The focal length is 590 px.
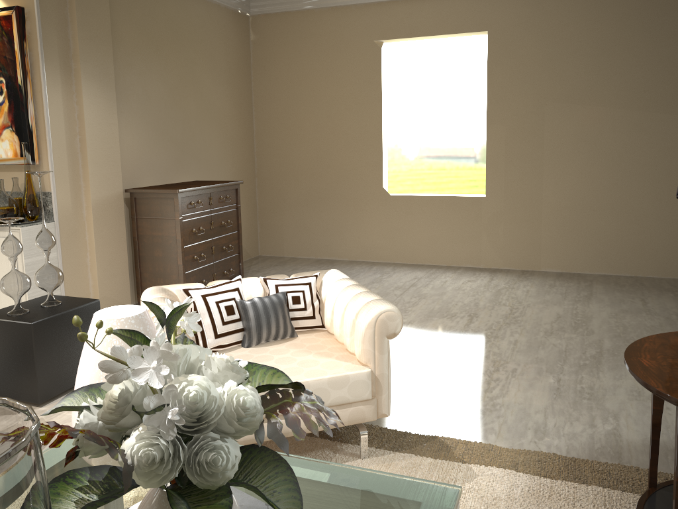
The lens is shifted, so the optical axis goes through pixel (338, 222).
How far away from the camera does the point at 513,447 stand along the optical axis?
2.10 meters

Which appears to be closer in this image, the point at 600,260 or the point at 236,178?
the point at 600,260

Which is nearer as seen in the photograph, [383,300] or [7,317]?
[383,300]

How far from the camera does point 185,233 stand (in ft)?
12.7

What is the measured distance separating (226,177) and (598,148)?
3068mm

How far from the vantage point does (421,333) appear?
334 centimetres

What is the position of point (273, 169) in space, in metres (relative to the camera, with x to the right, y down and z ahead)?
(-0.62, -0.50, 5.57)

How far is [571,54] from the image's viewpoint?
453 centimetres

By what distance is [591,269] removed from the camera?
185 inches

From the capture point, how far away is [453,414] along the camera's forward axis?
7.73ft

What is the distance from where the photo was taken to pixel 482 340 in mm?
3198

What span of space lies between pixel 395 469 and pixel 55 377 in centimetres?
156

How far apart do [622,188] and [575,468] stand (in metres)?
3.15

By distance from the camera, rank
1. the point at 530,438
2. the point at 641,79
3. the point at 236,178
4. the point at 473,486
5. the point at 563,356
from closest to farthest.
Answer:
the point at 473,486 < the point at 530,438 < the point at 563,356 < the point at 641,79 < the point at 236,178

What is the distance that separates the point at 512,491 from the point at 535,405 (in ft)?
2.18

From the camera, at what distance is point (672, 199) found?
442 centimetres

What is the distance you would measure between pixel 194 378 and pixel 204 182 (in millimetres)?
3504

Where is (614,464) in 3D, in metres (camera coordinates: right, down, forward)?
(0.91, 0.80, 1.94)

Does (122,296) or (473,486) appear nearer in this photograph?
(473,486)

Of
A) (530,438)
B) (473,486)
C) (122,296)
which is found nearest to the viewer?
(473,486)

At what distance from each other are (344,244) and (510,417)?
3.22 m

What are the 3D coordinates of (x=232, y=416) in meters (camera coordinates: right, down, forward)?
(-0.18, 0.33, 1.01)

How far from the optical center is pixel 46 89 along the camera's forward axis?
3342 millimetres
